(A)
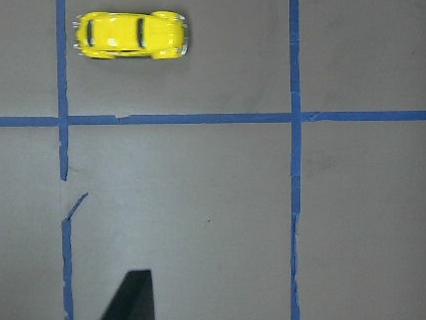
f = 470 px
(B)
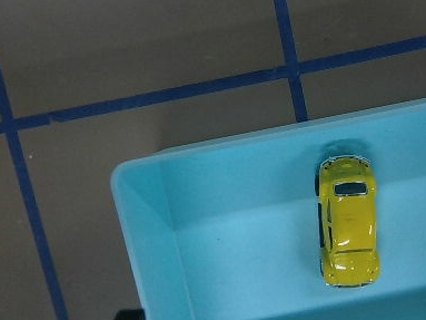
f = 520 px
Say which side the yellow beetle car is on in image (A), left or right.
left
